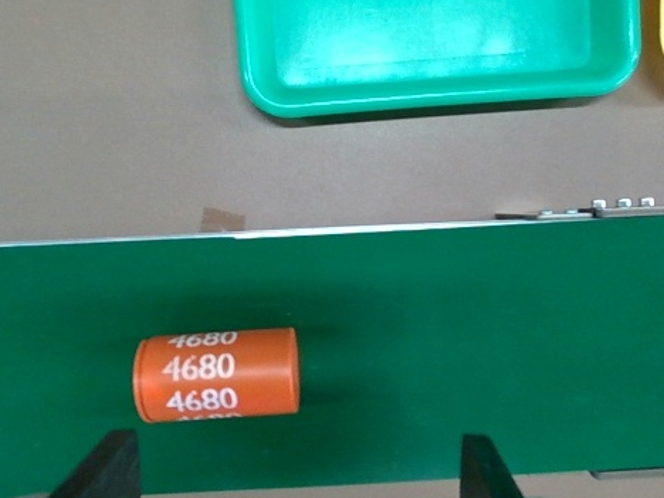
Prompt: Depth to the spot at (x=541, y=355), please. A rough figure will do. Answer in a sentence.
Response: The camera is separated from the spot at (x=541, y=355) by 0.31 m.

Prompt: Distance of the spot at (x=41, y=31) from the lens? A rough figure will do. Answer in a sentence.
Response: The spot at (x=41, y=31) has a depth from the camera of 0.36 m.

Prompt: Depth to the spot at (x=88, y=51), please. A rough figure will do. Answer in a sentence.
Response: From the look of it, the spot at (x=88, y=51) is 0.36 m from the camera.

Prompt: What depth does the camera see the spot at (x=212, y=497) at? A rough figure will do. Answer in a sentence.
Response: The range from the camera to the spot at (x=212, y=497) is 0.39 m.

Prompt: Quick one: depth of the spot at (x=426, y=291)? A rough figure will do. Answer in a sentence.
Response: The spot at (x=426, y=291) sits 0.31 m from the camera.

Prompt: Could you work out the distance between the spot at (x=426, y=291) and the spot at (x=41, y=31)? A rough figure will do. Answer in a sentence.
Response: The 3D distance between the spot at (x=426, y=291) and the spot at (x=41, y=31) comes to 0.30 m.

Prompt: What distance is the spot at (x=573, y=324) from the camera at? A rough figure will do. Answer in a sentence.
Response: The distance between the lens and the spot at (x=573, y=324) is 0.31 m.

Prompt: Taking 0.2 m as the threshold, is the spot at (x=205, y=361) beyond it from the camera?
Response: yep

